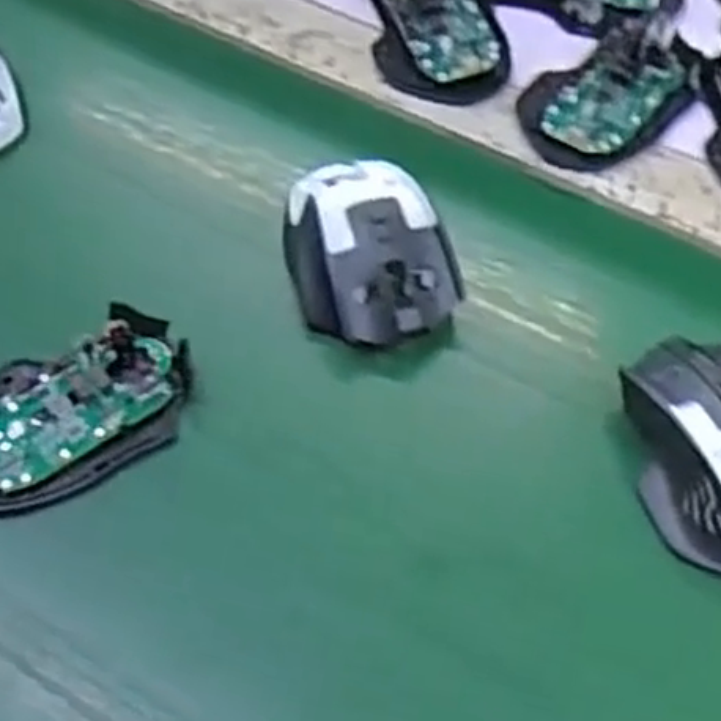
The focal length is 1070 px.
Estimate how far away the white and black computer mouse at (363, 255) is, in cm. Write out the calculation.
Edge pixels: (373, 159), (373, 351)
Physical size ~ 9.0 cm
Size in pixels = 351 - 159 = 192 px
Distance from the camera = focal length * physical size / size in pixels = 1070 * 9.0 / 192 = 50.2 cm
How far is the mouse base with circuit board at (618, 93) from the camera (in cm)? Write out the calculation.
Edge pixels: (535, 151), (690, 47)
Physical size ~ 9.8 cm
Size in pixels = sqrt((690 - 535)**2 + (151 - 47)**2) = 187 px
Distance from the camera = focal length * physical size / size in pixels = 1070 * 9.8 / 187 = 56.1 cm
